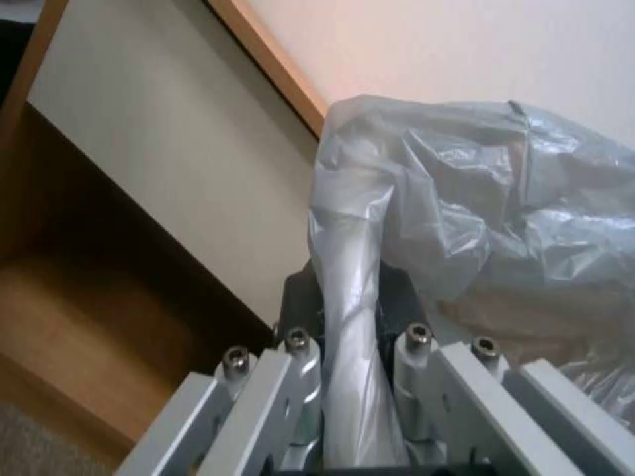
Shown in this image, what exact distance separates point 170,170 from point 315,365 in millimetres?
250

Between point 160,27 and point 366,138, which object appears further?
point 160,27

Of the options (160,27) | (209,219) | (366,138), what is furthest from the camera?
(209,219)

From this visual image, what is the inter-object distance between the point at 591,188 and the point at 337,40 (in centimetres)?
46.7

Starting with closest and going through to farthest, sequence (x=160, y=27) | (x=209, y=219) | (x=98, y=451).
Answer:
1. (x=160, y=27)
2. (x=209, y=219)
3. (x=98, y=451)

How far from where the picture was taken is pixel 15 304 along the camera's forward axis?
15.33 inches

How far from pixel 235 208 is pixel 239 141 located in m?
0.050

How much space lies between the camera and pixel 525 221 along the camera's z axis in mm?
148

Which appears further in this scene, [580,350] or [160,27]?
[160,27]

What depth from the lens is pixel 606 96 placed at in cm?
56.3

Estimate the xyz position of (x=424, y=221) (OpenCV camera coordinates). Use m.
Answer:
(0.049, -0.007, 0.145)

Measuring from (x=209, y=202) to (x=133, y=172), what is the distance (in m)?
0.070

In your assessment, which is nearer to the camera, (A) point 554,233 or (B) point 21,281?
(A) point 554,233

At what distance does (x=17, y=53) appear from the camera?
0.862 ft

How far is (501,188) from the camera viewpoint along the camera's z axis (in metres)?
0.143

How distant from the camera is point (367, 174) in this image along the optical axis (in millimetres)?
139

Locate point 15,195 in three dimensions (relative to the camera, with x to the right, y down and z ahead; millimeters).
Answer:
(-342, -41, 363)

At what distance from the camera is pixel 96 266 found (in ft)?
1.661

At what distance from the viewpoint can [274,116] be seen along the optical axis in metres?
0.289

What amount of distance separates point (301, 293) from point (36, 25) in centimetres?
28.3

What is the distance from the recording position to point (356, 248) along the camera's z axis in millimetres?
124

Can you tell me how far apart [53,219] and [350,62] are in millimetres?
508

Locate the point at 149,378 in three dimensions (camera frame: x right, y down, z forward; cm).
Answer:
(-24.3, 14.9, 46.9)
